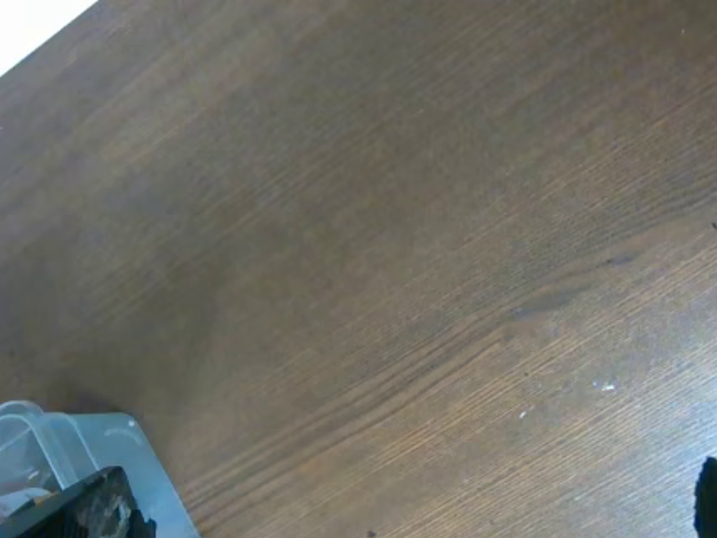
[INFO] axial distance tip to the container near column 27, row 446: 7.4 inches.
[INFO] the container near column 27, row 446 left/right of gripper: Left.
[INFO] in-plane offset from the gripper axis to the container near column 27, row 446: Left by 8.8 inches and down by 5.7 inches.
